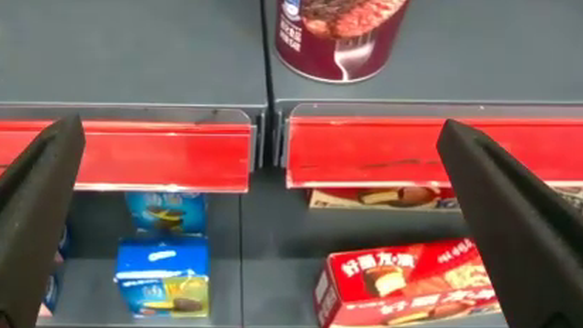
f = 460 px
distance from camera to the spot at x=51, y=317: 0.516m
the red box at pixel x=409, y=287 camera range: 0.505m
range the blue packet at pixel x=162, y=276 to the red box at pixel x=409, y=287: 0.256m
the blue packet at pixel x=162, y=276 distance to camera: 0.458m
